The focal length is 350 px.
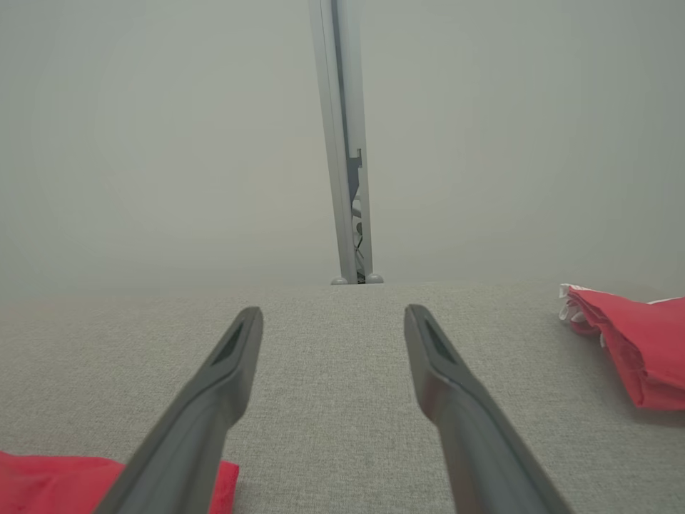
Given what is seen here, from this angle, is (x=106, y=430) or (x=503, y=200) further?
(x=503, y=200)

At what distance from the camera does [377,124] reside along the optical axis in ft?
2.16

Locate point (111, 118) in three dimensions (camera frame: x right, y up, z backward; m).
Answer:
(-0.463, 0.279, -0.680)

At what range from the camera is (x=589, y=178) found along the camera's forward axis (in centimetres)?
64.4

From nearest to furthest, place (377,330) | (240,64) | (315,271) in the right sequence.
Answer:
1. (377,330)
2. (240,64)
3. (315,271)

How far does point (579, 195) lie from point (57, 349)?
83.6 centimetres

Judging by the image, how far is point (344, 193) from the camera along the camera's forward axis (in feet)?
2.33

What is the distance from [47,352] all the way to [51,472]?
0.756ft

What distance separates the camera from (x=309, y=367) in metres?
0.31

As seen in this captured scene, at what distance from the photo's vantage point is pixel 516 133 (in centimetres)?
63.2

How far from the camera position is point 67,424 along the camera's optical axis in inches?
10.66

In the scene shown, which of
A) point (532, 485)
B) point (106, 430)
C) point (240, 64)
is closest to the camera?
point (532, 485)

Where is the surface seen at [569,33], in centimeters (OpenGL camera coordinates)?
(36.2, 35.6, -56.2)

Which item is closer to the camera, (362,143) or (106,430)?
(106,430)

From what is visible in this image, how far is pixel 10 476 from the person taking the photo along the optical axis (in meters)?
0.19

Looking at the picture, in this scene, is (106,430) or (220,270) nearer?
(106,430)

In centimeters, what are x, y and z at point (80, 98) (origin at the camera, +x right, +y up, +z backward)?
(-52.0, 31.7, -66.8)

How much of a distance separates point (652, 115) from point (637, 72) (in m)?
0.08

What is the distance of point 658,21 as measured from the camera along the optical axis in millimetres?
537

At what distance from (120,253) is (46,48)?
1.415ft

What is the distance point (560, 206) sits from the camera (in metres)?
0.67

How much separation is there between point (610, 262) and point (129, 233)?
3.308ft

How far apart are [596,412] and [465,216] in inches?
19.68
